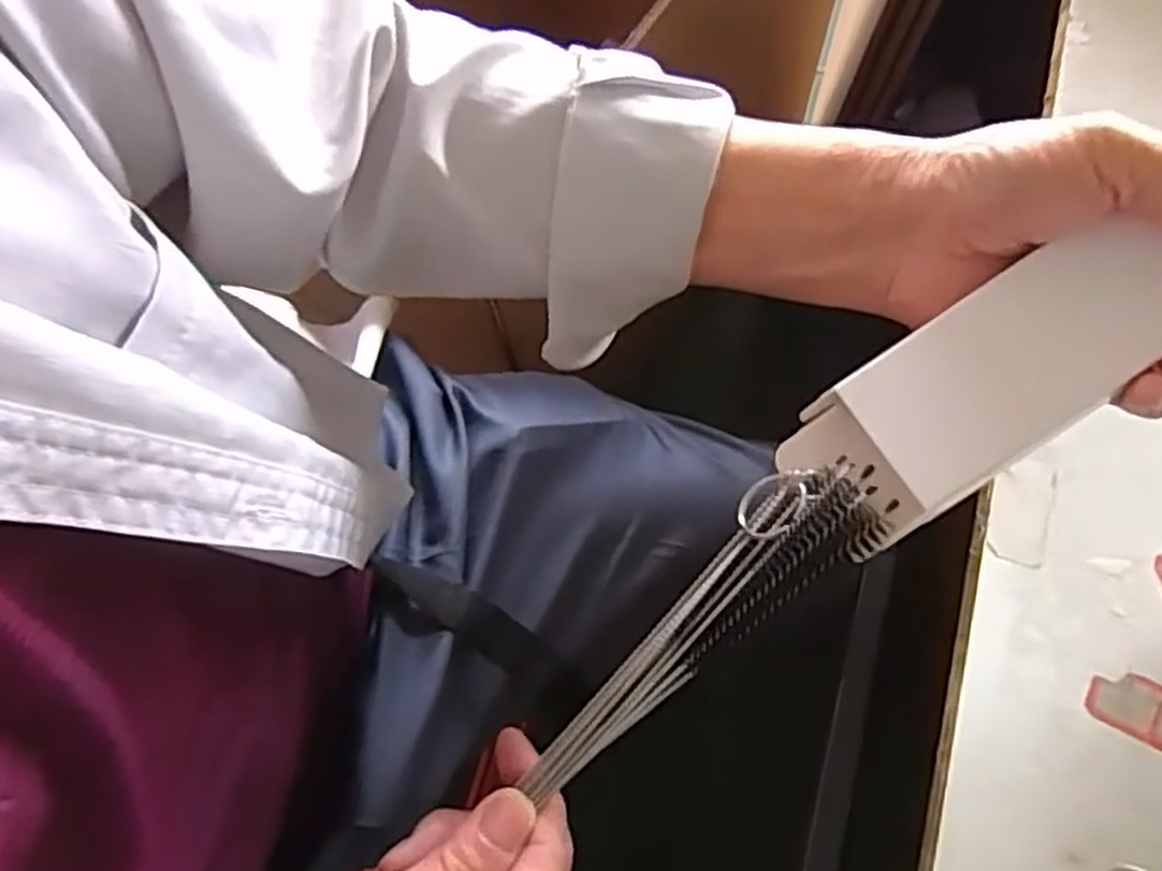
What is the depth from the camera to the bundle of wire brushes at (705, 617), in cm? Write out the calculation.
Opposite edges: (515, 786), (893, 501)
True size parallel to the image plane ≈ 16.2 cm
Apparent size = sqrt((893 - 515)^2 + (786 - 501)^2) = 473 px
Focal length ≈ 850 px
Depth = focal length * true size / apparent size = 850 * 16.2 / 473 = 29.1 cm
